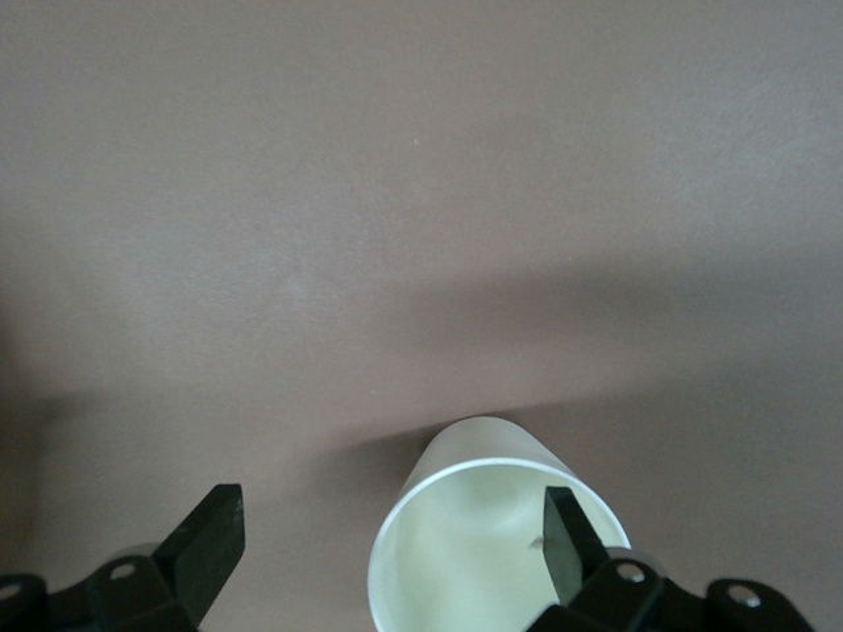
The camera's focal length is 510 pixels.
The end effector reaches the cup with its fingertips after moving 3.0 centimetres to the right, 4.1 centimetres down and 3.1 centimetres forward.
